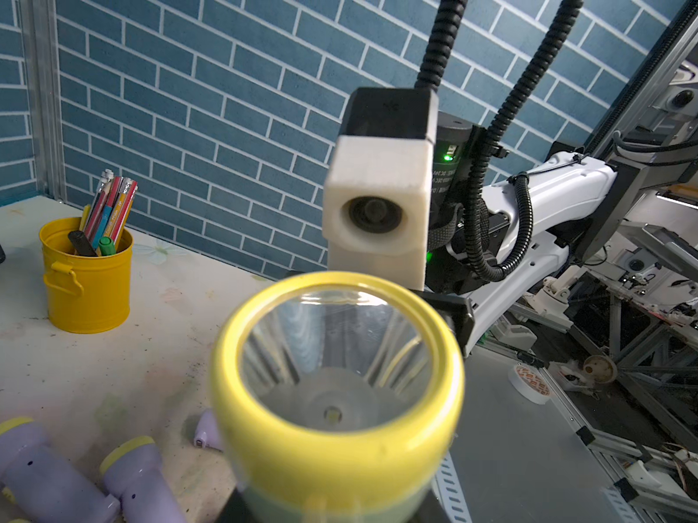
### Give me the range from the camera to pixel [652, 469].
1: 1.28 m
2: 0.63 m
2: 0.63 m

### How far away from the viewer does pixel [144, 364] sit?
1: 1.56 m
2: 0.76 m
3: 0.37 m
3: 0.37 m

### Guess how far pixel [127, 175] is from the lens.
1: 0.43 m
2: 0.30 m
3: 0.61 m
3: 0.61 m

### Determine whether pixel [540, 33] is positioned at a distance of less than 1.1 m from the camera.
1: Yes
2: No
1: Yes

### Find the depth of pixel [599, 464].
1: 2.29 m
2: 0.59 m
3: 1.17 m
2: 0.59 m

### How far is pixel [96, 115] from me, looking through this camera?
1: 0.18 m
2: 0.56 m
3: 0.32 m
2: 0.56 m

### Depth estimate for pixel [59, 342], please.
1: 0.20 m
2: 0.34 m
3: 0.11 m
2: 0.34 m

